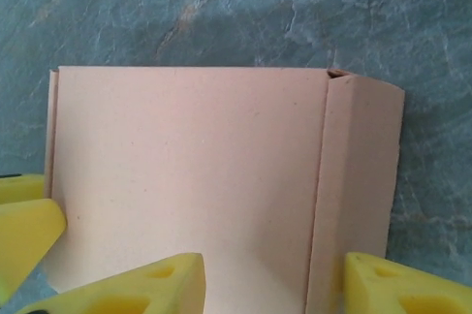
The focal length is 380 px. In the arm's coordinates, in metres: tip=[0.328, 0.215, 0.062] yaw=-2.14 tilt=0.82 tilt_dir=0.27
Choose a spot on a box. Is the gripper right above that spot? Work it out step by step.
Box: pixel (256, 169)
Spot straight below the gripper: (289, 264)
Gap right in the image: about -0.010 m
Gap up in the image: about 0.025 m
Image right, in the arm's axes = (cos(yaw), sin(yaw)) = (cos(-2.14), sin(-2.14)) = (-0.539, -0.842)
Image up, in the arm's axes = (-sin(yaw), cos(yaw)) = (0.842, -0.539)
Move = gap right * image right + gap up * image up = -0.010 * (-0.539, -0.842) + 0.025 * (0.842, -0.539) = (0.026, -0.005) m
New position = tip + move = (0.328, 0.215) + (0.026, -0.005) = (0.354, 0.210) m
Distance to move = sqrt(0.026^2 + (-0.005)^2) = 0.026 m
Lined up (within 0.02 m)? 0.026 >= 0.02, so no
